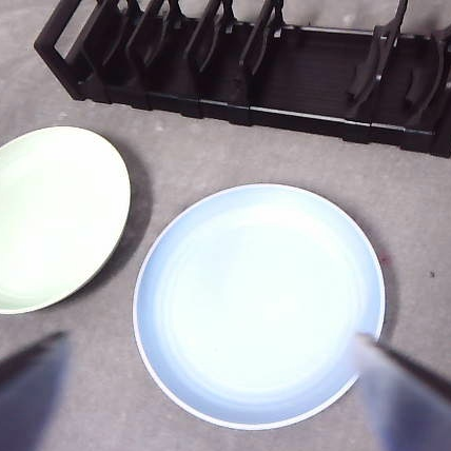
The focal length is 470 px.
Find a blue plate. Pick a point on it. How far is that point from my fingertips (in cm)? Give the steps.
Where the fingertips would meet: at (219, 343), depth: about 13.4 cm
Blue plate: at (259, 299), depth: about 39.9 cm
Forward = object depth - fingertip depth = 39.9 - 13.4 = 26.5 cm
Right of the fingertips: about 3.3 cm
Down from the fingertips: about 1.5 cm
Total distance = sqrt(forward^2 + right^2 + down^2) = sqrt(26.5^2 + 3.3^2 + 1.5^2) = 26.7 cm
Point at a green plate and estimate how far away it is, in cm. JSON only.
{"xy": [35, 216], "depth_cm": 49.2}
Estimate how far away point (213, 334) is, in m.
0.40
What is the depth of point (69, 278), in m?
0.45
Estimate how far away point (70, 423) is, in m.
0.40
